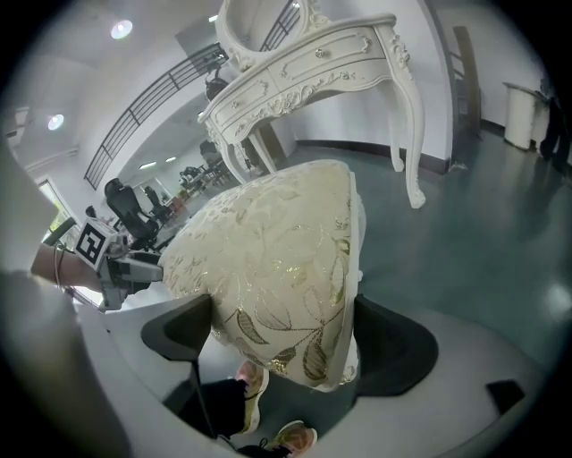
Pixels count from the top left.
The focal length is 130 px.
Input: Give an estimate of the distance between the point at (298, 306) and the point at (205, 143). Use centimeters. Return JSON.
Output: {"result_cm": 429.5}
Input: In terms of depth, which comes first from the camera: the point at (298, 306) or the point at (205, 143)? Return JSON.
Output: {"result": "point at (298, 306)"}
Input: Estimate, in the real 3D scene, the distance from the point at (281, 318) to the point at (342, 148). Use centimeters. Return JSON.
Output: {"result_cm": 173.9}
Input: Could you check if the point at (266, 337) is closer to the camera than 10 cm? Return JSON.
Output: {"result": true}
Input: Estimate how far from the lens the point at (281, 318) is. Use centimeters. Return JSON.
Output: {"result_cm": 6.3}
